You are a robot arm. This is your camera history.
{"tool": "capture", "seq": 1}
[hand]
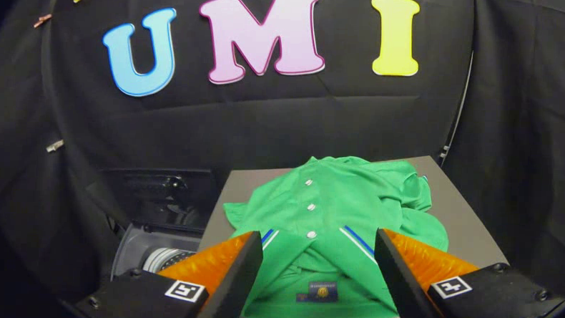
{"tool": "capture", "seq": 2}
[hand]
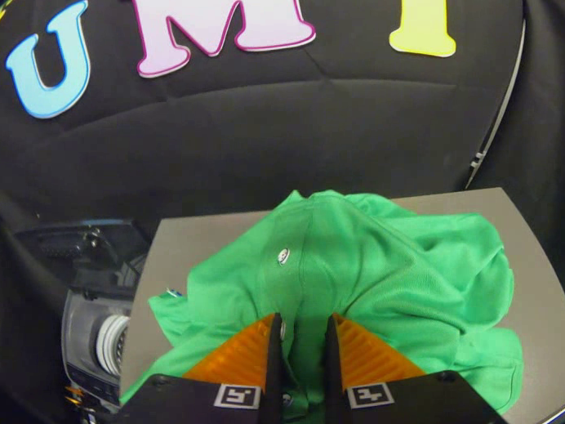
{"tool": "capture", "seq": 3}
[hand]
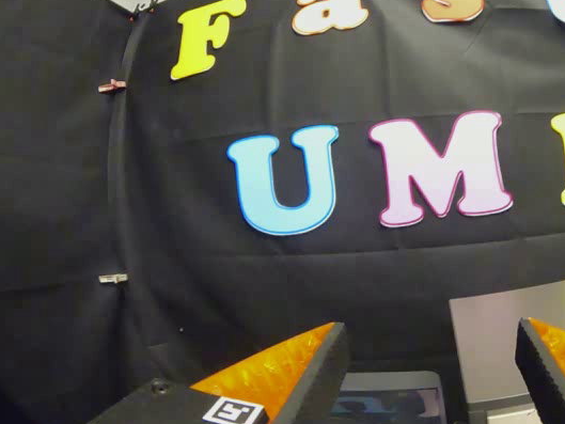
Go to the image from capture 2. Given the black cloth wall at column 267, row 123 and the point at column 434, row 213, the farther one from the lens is the black cloth wall at column 267, row 123.
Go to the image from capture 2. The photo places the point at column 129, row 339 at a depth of 173mm.
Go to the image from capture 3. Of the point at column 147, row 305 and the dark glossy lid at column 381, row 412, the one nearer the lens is the dark glossy lid at column 381, row 412.
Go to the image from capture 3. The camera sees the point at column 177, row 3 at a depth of 1152mm.
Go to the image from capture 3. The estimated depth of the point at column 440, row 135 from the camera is 814mm.
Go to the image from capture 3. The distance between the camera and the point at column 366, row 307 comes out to 889mm.
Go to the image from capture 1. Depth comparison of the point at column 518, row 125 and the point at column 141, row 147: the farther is the point at column 141, row 147.
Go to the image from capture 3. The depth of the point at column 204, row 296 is 1070mm.
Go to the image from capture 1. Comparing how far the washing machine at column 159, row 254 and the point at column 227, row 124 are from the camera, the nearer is the washing machine at column 159, row 254.
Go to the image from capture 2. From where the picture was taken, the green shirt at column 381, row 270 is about 148mm away.
